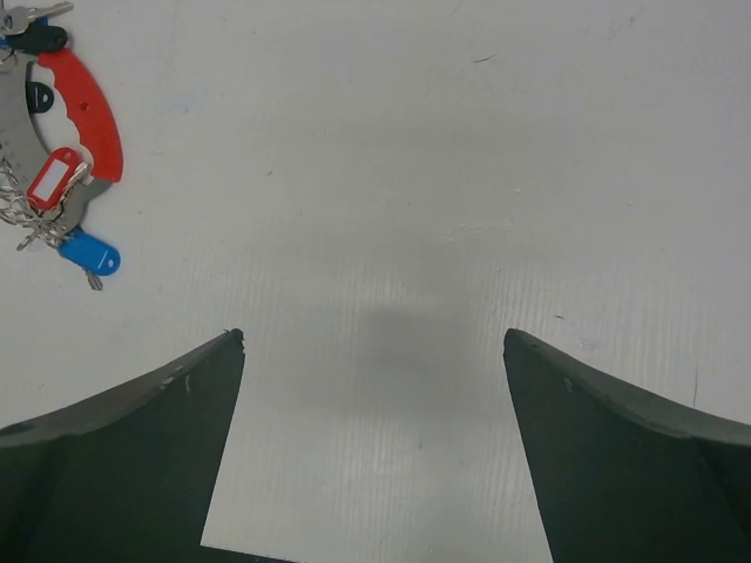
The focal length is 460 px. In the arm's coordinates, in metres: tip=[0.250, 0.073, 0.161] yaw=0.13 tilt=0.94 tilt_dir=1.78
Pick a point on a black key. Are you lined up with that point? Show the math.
Black key: at (40, 96)
Where the gripper would land if lowered vertically: (401, 327)
Error right in the image ≈ -0.262 m
Error up in the image ≈ 0.168 m
Image right, in the arm's axes = (cos(yaw), sin(yaw)) = (cos(0.13), sin(0.13)) = (0.992, 0.130)
Image up, in the arm's axes = (-sin(yaw), cos(yaw)) = (-0.130, 0.992)
Move = error right · image right + error up · image up = -0.262 · (0.992, 0.130) + 0.168 · (-0.130, 0.992) = (-0.282, 0.133) m
New position = tip + move = (0.250, 0.073) + (-0.282, 0.133) = (-0.032, 0.206) m
Distance to move = √((-0.282)² + 0.133²) = 0.312 m
Lined up (within 0.02 m)? 0.312 ≥ 0.02, so no
